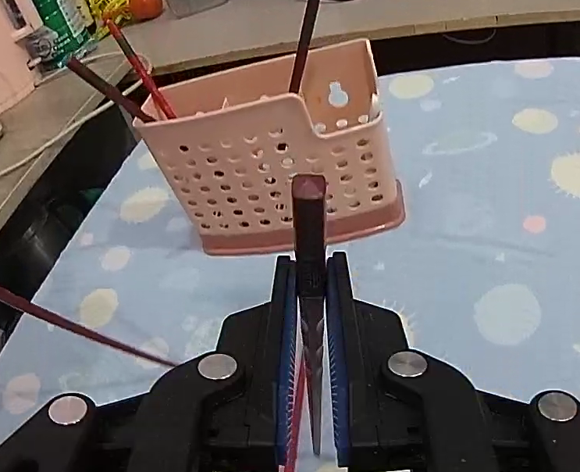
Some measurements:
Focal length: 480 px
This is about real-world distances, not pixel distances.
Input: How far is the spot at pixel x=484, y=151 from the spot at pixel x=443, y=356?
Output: Approximately 22.0 cm.
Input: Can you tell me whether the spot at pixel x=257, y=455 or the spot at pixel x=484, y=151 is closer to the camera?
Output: The spot at pixel x=257, y=455.
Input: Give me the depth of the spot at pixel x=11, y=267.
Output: Approximately 68.4 cm.
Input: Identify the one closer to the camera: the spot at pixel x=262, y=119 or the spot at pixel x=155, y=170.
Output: The spot at pixel x=262, y=119.
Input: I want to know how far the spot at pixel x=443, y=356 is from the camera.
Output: Approximately 30.9 cm.
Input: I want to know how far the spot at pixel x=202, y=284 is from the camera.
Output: Approximately 42.7 cm.
